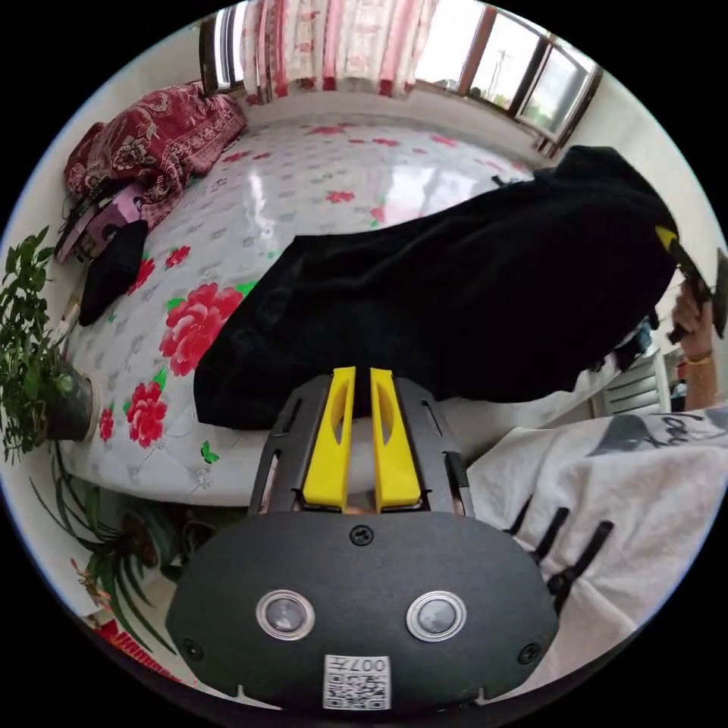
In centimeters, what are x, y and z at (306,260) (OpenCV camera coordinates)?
(-9.3, -17.2, 30.3)

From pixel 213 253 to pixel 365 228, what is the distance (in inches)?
13.07

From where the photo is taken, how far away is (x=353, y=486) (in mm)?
246

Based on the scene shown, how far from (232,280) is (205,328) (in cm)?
10.4

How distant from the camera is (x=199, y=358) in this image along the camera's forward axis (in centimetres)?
27.7

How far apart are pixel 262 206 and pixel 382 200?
0.30m

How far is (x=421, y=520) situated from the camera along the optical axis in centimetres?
4.9

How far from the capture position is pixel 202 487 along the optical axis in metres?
0.22

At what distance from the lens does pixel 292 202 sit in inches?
16.18

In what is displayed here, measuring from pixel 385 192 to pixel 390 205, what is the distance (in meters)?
0.07

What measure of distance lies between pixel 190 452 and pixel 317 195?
612 millimetres

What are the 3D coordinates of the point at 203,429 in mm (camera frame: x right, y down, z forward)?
(-231, 86, 243)

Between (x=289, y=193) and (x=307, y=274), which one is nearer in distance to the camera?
(x=307, y=274)

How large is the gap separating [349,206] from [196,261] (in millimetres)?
370

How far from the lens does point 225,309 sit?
30.5 centimetres

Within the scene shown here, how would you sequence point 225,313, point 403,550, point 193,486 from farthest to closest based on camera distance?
point 225,313
point 193,486
point 403,550

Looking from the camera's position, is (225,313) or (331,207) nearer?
(225,313)

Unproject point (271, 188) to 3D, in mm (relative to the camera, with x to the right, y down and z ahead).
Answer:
(-264, -507, 431)

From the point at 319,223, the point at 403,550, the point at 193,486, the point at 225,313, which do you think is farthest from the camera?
the point at 319,223

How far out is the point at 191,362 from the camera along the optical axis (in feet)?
0.89

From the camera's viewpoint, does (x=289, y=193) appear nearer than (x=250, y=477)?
No

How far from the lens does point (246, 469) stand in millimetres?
234

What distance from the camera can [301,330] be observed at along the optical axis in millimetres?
287
